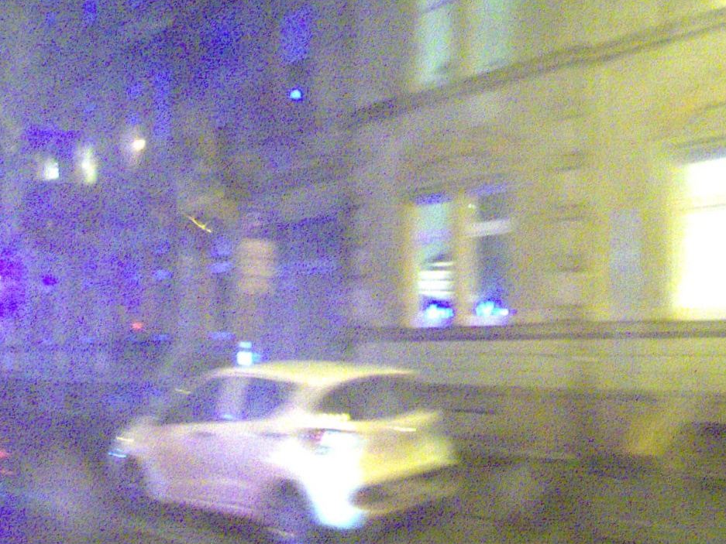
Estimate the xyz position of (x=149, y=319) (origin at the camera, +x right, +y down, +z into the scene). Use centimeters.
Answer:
(-464, 105, 1734)

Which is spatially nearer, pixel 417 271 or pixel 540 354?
pixel 540 354

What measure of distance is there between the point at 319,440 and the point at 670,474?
463 cm

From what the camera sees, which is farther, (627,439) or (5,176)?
(5,176)

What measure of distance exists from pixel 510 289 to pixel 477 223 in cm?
112

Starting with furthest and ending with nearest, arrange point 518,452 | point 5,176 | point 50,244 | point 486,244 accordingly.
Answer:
point 5,176 → point 50,244 → point 486,244 → point 518,452

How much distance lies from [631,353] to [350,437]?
3.99 metres

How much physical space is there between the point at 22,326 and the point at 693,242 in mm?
18389

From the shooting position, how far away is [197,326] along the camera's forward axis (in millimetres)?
15750

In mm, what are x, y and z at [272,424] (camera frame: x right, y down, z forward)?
(-734, 1223, 6354)

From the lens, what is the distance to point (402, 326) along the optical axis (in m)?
11.5

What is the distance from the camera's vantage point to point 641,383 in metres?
8.81

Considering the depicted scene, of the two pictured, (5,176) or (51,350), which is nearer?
(51,350)

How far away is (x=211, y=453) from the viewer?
673 cm

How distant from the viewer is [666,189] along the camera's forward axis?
29.1 ft

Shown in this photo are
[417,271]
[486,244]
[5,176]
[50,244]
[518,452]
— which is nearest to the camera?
[518,452]

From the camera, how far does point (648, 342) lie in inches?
347

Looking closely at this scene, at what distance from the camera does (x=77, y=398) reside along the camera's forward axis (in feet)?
63.1

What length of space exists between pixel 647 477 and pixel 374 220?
5.71 meters

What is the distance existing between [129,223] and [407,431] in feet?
42.0

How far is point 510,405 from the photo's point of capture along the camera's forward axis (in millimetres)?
9854

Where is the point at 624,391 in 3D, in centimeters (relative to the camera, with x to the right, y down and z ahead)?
(314, 138, 897)

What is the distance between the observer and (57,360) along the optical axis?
20.1 meters
